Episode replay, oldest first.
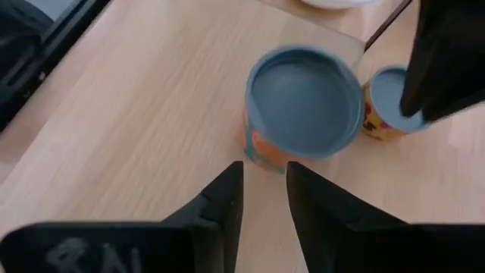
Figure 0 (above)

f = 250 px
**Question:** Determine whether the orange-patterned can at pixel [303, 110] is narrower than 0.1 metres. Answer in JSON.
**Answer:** {"result": true}

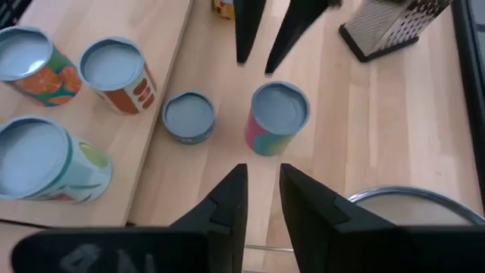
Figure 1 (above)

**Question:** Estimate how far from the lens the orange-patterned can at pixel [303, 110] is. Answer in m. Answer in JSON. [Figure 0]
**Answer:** {"result_m": 0.132}

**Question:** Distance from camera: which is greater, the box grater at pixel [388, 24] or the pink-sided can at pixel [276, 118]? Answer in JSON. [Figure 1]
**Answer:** {"result": "box grater"}

